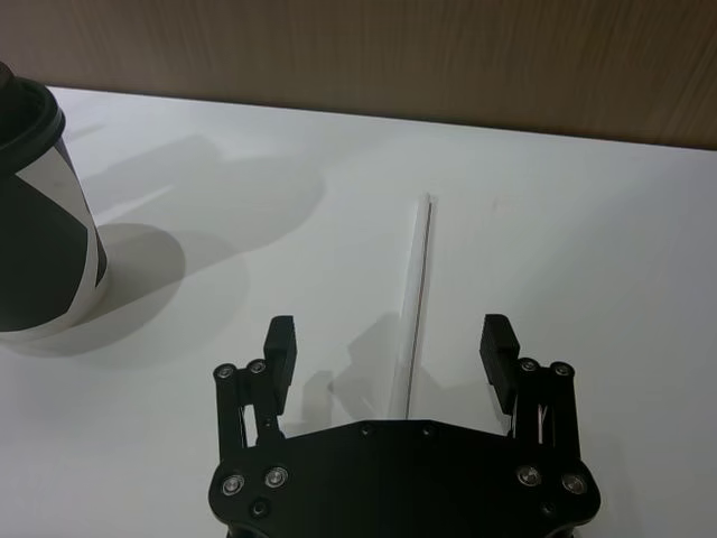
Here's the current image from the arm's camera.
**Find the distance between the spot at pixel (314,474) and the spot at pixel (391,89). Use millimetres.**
308

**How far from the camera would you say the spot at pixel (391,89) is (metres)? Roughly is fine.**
0.34

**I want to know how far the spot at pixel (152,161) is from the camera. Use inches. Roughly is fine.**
13

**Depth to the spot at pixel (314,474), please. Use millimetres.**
107

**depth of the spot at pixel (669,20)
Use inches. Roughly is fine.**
11

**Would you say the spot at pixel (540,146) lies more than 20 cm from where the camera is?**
Yes

